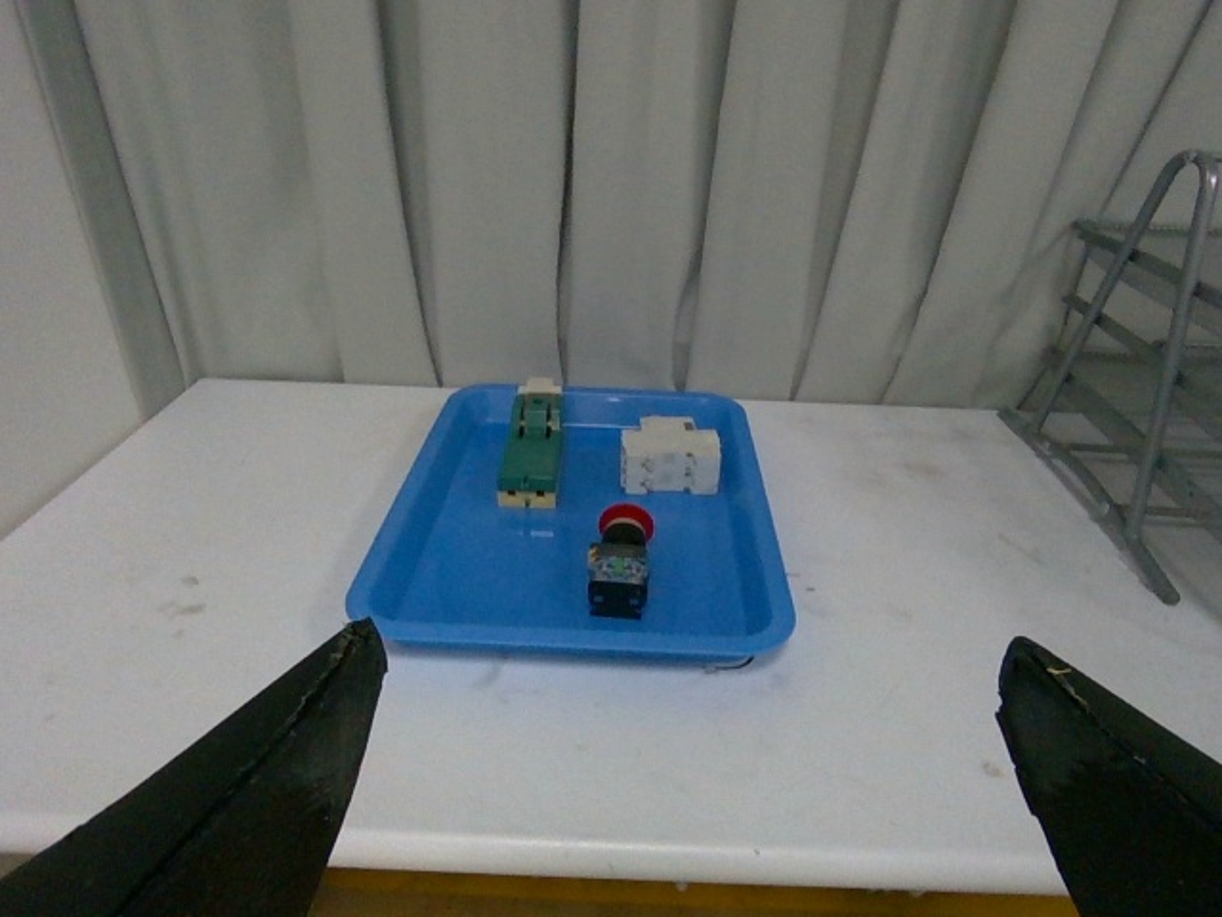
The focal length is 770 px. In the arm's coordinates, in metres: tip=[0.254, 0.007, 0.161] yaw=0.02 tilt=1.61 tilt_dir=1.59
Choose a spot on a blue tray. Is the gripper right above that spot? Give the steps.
Blue tray: pixel (461, 595)
Where the gripper would land: below the image
Gap right in the image ≈ -0.099 m
Gap up in the image ≈ 0.323 m
Image right, in the arm's axes = (cos(yaw), sin(yaw)) = (cos(0.02), sin(0.02)) = (1.000, 0.020)
Image up, in the arm's axes = (-sin(yaw), cos(yaw)) = (-0.020, 1.000)
Move = gap right × image right + gap up × image up = -0.099 × (1.000, 0.020) + 0.323 × (-0.020, 1.000) = (-0.105, 0.321) m
New position = tip + move = (0.254, 0.007) + (-0.105, 0.321) = (0.149, 0.328) m
Length of the move = √((-0.105)² + 0.321²) = 0.338 m
Lined up (within 0.02 m)? 0.338 ≥ 0.02, so no
